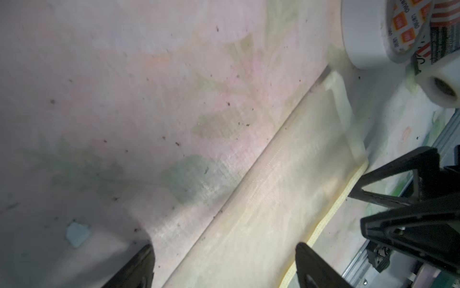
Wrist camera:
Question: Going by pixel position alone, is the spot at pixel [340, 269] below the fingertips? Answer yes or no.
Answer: Yes.

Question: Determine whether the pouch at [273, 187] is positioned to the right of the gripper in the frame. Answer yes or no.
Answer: yes

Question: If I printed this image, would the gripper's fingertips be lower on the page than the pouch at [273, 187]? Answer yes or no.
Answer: Yes.

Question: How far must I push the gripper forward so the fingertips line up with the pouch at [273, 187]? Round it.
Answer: Around 4 centimetres to go.

